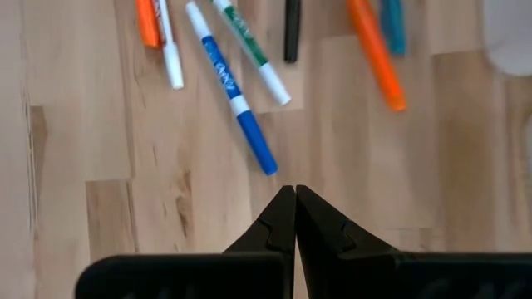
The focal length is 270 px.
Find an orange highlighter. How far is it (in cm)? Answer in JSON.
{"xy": [362, 16], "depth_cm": 17.9}
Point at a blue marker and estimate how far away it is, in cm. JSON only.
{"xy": [243, 112], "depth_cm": 18.7}
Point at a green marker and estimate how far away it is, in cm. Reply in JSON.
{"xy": [228, 12], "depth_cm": 18.9}
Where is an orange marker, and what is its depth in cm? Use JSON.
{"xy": [148, 25], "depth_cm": 19.5}
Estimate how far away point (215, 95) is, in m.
0.199
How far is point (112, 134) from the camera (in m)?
0.209
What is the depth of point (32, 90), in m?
0.216
